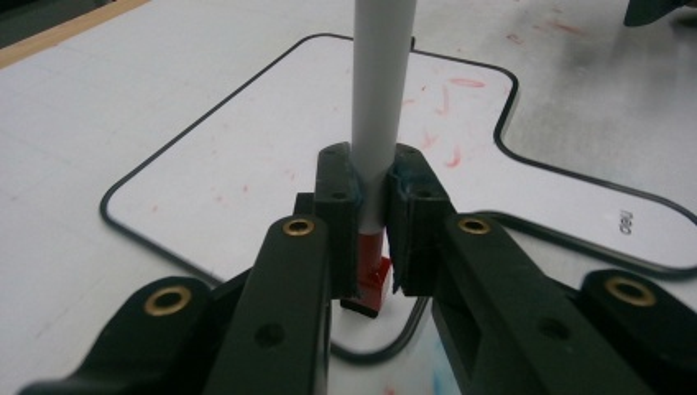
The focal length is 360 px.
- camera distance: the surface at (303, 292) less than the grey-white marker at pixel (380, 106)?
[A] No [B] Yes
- [B] Yes
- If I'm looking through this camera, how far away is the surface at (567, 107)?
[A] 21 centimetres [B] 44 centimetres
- [A] 21 centimetres
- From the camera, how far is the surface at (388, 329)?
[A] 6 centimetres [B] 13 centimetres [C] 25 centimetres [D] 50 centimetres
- [B] 13 centimetres
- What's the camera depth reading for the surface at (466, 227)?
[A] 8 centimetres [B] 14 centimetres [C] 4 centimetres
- [A] 8 centimetres
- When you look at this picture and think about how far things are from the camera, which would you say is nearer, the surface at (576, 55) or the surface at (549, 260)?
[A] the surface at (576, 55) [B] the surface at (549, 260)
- [B] the surface at (549, 260)
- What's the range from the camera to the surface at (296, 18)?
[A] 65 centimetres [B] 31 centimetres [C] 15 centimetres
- [B] 31 centimetres
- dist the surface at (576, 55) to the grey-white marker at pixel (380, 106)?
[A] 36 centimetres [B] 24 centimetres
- [B] 24 centimetres
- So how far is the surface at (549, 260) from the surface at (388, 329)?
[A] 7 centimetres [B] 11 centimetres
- [A] 7 centimetres
